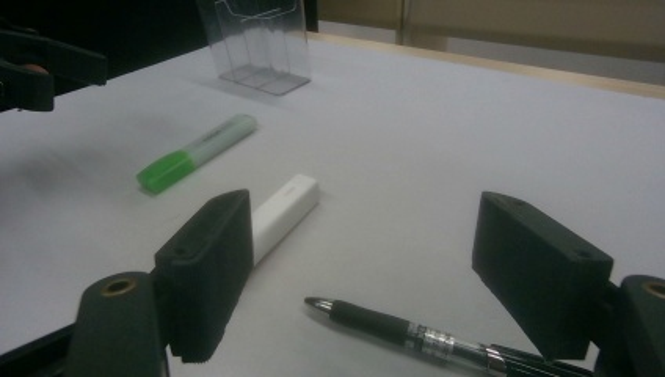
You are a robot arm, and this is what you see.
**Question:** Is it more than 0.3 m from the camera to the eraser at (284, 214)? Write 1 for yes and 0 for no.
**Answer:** 0

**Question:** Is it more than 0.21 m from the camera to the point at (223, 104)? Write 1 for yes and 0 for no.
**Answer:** 1

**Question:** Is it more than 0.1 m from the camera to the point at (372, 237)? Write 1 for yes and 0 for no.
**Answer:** 1

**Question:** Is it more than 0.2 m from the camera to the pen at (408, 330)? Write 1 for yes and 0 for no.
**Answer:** 0

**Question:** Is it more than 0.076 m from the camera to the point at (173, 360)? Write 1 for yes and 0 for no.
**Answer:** 1

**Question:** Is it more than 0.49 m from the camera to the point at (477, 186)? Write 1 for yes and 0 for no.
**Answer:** 0

